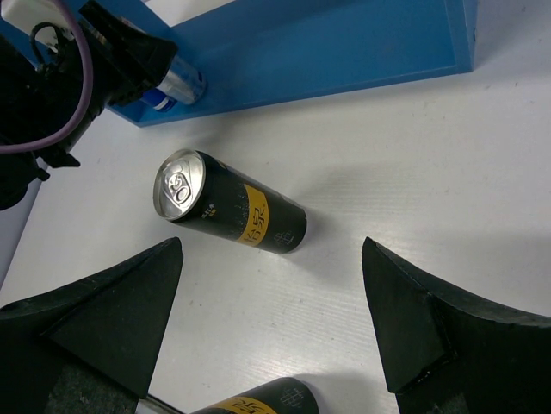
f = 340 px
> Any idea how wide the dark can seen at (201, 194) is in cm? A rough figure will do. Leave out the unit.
5
